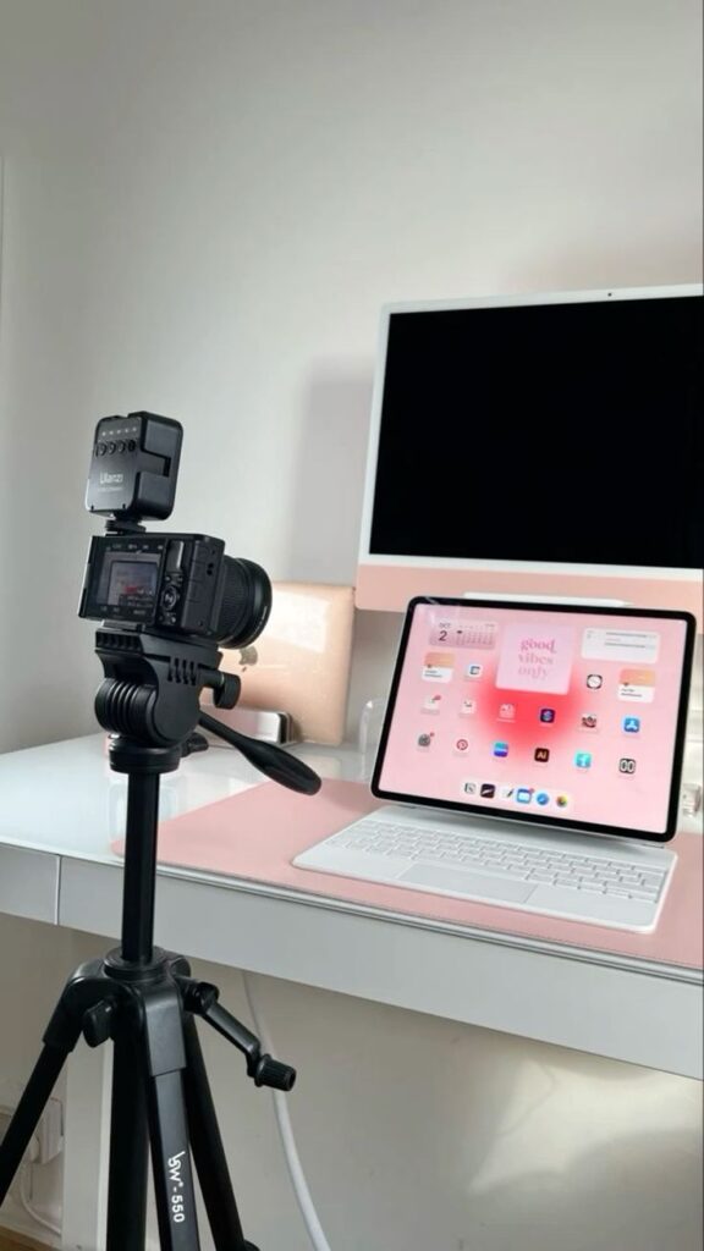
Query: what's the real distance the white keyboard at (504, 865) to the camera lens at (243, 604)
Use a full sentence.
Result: From the white keyboard at (504, 865) to the camera lens at (243, 604) it is 26.2 cm.
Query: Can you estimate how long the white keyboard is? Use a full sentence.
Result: End to end, the white keyboard spans about 26.1 cm.
